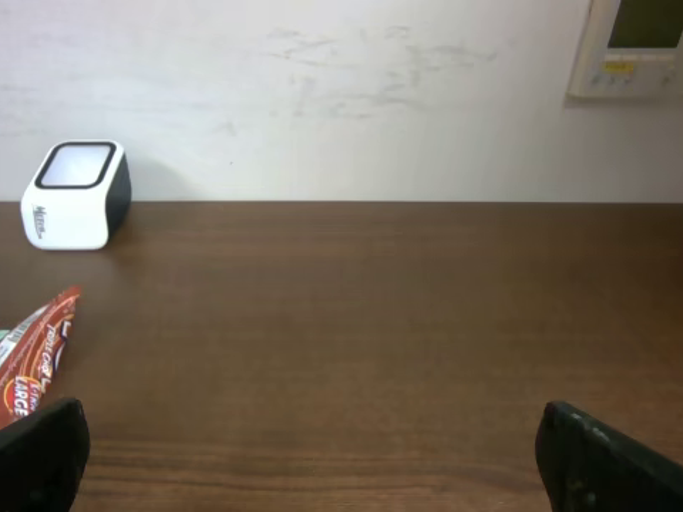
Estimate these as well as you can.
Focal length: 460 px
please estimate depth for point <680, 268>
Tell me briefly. From the viewpoint of this photo, point <680, 268> is 0.512m away.
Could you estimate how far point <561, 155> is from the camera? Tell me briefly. Looking through the camera, point <561, 155> is about 0.626m away.
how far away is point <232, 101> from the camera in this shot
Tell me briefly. The depth of point <232, 101> is 0.561m.
